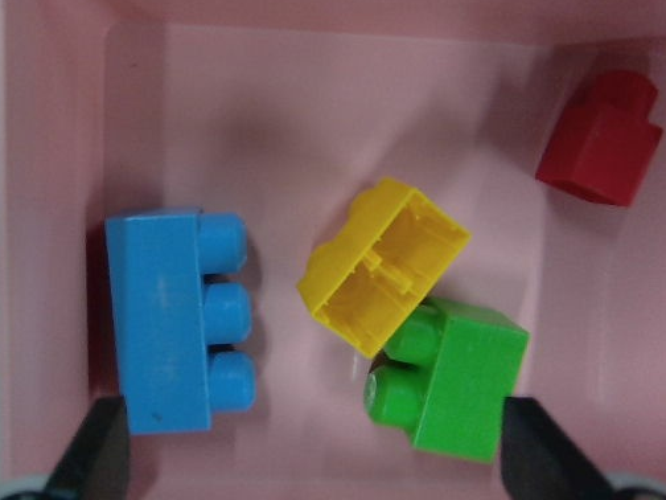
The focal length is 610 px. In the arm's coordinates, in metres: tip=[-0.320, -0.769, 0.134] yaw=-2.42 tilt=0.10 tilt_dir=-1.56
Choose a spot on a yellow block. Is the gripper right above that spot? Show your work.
Yellow block: at (366, 278)
Where the gripper would land: (280, 289)
Offset right in the picture ≈ 0.036 m
Offset up in the picture ≈ 0.011 m
Picture right, in the arm's axes = (cos(yaw), sin(yaw)) = (cos(-2.42), sin(-2.42)) = (-0.751, -0.661)
Picture up, in the arm's axes = (-sin(yaw), cos(yaw)) = (0.661, -0.751)
Move = offset right * picture right + offset up * picture up = 0.036 * (-0.751, -0.661) + 0.011 * (0.661, -0.751) = (-0.020, -0.032) m
New position = tip + move = (-0.320, -0.769) + (-0.020, -0.032) = (-0.340, -0.801) m
Length of the move = sqrt((-0.020)^2 + (-0.032)^2) = 0.038 m
Lined up (within 0.02 m)? 0.038 >= 0.02, so no
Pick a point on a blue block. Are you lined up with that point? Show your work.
Blue block: at (169, 314)
Where the gripper would land: (280, 289)
Offset right in the picture ≈ -0.051 m
Offset up in the picture ≈ -0.002 m
Picture right, in the arm's axes = (cos(yaw), sin(yaw)) = (cos(-2.42), sin(-2.42)) = (-0.751, -0.661)
Picture up, in the arm's axes = (-sin(yaw), cos(yaw)) = (0.661, -0.751)
Move = offset right * picture right + offset up * picture up = -0.051 * (-0.751, -0.661) + (-0.002) * (0.661, -0.751) = (0.037, 0.035) m
New position = tip + move = (-0.320, -0.769) + (0.037, 0.035) = (-0.283, -0.734) m
Length of the move = sqrt(0.037^2 + 0.035^2) = 0.051 m
Lined up (within 0.02 m)? 0.051 >= 0.02, so no
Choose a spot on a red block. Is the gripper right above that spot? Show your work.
Red block: at (604, 139)
Where the gripper would land: (280, 289)
Offset right in the picture ≈ 0.145 m
Offset up in the picture ≈ 0.071 m
Picture right, in the arm's axes = (cos(yaw), sin(yaw)) = (cos(-2.42), sin(-2.42)) = (-0.751, -0.661)
Picture up, in the arm's axes = (-sin(yaw), cos(yaw)) = (0.661, -0.751)
Move = offset right * picture right + offset up * picture up = 0.145 * (-0.751, -0.661) + 0.071 * (0.661, -0.751) = (-0.062, -0.149) m
New position = tip + move = (-0.320, -0.769) + (-0.062, -0.149) = (-0.382, -0.918) m
Length of the move = sqrt((-0.062)^2 + (-0.149)^2) = 0.161 m
Lined up (within 0.02 m)? 0.161 >= 0.02, so no
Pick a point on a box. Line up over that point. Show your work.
Box: at (255, 73)
Where the gripper would land: (280, 289)
Offset right in the picture ≈ -0.011 m
Offset up in the picture ≈ 0.106 m
Picture right, in the arm's axes = (cos(yaw), sin(yaw)) = (cos(-2.42), sin(-2.42)) = (-0.751, -0.661)
Picture up, in the arm's axes = (-sin(yaw), cos(yaw)) = (0.661, -0.751)
Move = offset right * picture right + offset up * picture up = -0.011 * (-0.751, -0.661) + 0.106 * (0.661, -0.751) = (0.078, -0.072) m
New position = tip + move = (-0.320, -0.769) + (0.078, -0.072) = (-0.242, -0.841) m
Length of the move = sqrt(0.078^2 + (-0.072)^2) = 0.106 m
Lined up before moving (within 0.02 m)? 0.106 >= 0.02, so no
